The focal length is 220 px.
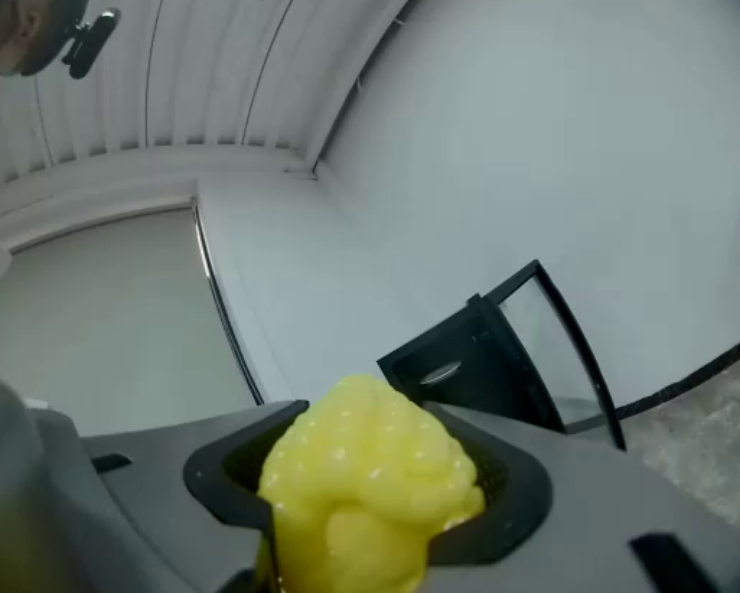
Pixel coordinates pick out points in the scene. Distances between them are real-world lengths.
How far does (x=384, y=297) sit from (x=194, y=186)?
1.56 meters

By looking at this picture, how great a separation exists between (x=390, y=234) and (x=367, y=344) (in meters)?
0.76

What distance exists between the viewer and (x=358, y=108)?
1.35 meters

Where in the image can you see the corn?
(365,502)

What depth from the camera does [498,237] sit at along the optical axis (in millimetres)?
999

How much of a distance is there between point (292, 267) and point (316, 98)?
1397mm

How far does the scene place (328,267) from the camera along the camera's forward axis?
1340 millimetres

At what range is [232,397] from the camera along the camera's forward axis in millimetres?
906

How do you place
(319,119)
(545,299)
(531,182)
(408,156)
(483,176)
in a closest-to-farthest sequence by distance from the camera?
(545,299) < (531,182) < (483,176) < (408,156) < (319,119)

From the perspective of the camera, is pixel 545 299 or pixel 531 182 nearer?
pixel 545 299

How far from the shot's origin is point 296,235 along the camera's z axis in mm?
1346

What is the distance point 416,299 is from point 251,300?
1.00 m

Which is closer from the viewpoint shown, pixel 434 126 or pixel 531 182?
pixel 531 182

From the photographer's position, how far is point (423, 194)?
1.22m

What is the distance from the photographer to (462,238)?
1.13 meters

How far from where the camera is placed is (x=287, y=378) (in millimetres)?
886

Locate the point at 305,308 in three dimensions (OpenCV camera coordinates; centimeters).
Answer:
(-34.1, 6.1, 111.6)

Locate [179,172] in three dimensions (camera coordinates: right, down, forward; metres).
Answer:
(-1.316, -0.863, 1.095)
